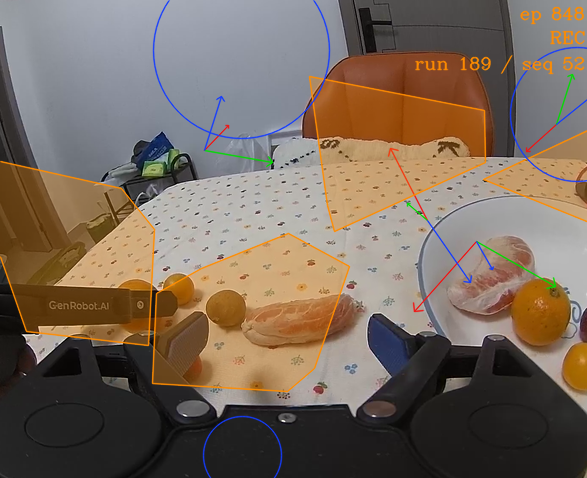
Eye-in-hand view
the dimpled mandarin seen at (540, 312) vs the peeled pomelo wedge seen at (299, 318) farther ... the peeled pomelo wedge
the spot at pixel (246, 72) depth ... 1514 mm
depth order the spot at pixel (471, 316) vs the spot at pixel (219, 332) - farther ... the spot at pixel (219, 332)
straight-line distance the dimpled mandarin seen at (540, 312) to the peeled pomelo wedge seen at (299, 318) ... 138 mm
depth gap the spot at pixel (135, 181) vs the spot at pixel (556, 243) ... 1560 mm
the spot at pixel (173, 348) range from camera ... 96 mm
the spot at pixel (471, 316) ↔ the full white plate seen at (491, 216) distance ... 92 mm
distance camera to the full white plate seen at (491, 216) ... 214 mm
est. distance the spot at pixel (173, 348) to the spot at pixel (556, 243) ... 270 mm
